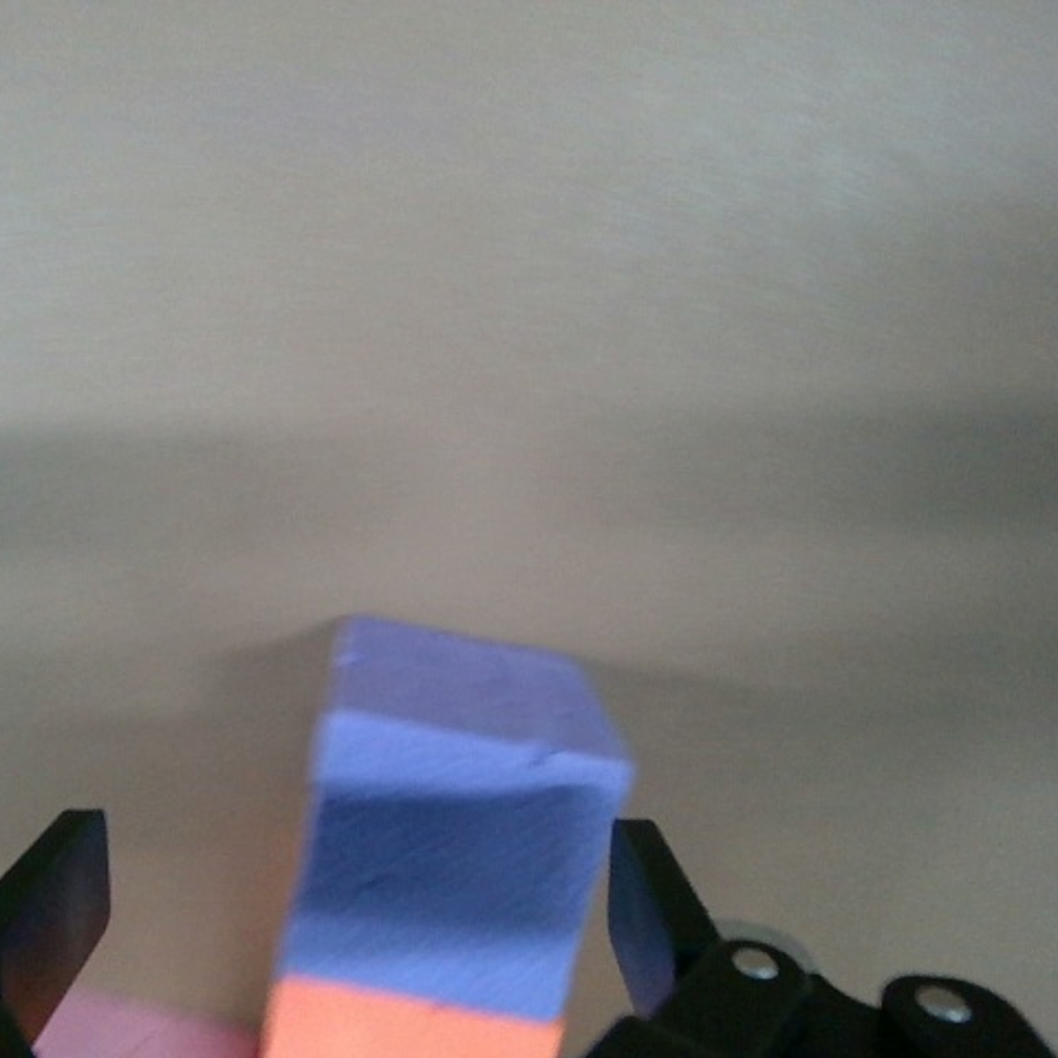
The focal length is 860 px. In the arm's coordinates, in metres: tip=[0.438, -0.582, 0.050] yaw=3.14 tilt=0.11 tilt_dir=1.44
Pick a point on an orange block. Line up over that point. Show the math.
Orange block: at (408, 1023)
Going straight down, the gripper lands at: (361, 861)
Gap right in the image ≈ 0.009 m
Gap up in the image ≈ -0.033 m
Image right, in the arm's axes = (cos(yaw), sin(yaw)) = (cos(3.14), sin(3.14)) = (-1.000, 0.002)
Image up, in the arm's axes = (-sin(yaw), cos(yaw)) = (-0.002, -1.000)
Move = gap right × image right + gap up × image up = 0.009 × (-1.000, 0.002) + (-0.033) × (-0.002, -1.000) = (-0.009, 0.033) m
Target = tip + move = (0.438, -0.582) + (-0.009, 0.033) = (0.429, -0.549) m
Distance to move = √((-0.009)² + 0.033²) = 0.034 m
Lined up already (within 0.02 m)? 0.034 ≥ 0.02, so no
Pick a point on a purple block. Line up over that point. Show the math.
Purple block: at (461, 803)
Going straight down, the gripper lands at: (361, 861)
Gap right in the image ≈ 0.020 m
Gap up in the image ≈ 0.014 m
Image right, in the arm's axes = (cos(yaw), sin(yaw)) = (cos(3.14), sin(3.14)) = (-1.000, 0.002)
Image up, in the arm's axes = (-sin(yaw), cos(yaw)) = (-0.002, -1.000)
Move = gap right × image right + gap up × image up = 0.020 × (-1.000, 0.002) + 0.014 × (-0.002, -1.000) = (-0.020, -0.014) m
Target = tip + move = (0.438, -0.582) + (-0.020, -0.014) = (0.418, -0.596) m
Distance to move = √((-0.020)² + (-0.014)²) = 0.024 m
Lined up already (within 0.02 m)? 0.024 ≥ 0.02, so no
